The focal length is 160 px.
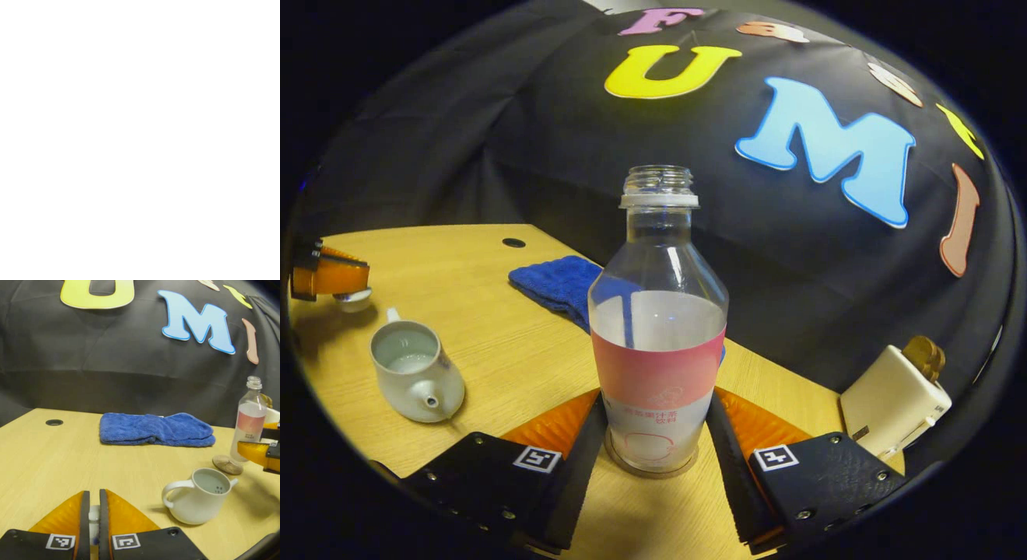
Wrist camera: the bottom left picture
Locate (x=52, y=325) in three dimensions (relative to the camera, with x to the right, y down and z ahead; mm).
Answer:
(-299, -430, 437)

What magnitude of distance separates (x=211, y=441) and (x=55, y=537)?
0.487 metres

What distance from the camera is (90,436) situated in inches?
16.43

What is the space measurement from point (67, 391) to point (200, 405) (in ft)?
1.863

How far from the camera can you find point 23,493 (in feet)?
0.534

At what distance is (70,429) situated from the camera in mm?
435

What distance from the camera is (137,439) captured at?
40.8 centimetres

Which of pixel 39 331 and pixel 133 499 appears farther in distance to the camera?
pixel 39 331

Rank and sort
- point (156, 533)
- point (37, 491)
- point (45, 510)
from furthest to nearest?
point (37, 491) > point (45, 510) > point (156, 533)

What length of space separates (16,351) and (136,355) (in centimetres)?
48.7

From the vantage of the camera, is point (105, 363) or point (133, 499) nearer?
point (133, 499)

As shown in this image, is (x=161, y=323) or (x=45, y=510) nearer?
(x=45, y=510)

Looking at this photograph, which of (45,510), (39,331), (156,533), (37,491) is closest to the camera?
(156,533)

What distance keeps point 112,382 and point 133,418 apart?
18.8 centimetres

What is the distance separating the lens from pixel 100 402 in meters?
0.594

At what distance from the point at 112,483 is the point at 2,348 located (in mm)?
714

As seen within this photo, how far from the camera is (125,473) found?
28.3 cm

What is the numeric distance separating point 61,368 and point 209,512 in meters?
0.634

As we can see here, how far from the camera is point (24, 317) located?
38.2 centimetres

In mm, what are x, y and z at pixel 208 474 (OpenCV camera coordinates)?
(108, 87, 206)

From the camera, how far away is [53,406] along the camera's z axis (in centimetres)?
56.2

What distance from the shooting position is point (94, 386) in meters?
0.565

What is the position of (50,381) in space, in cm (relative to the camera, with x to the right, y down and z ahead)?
(-33.7, -17.7, 52.0)
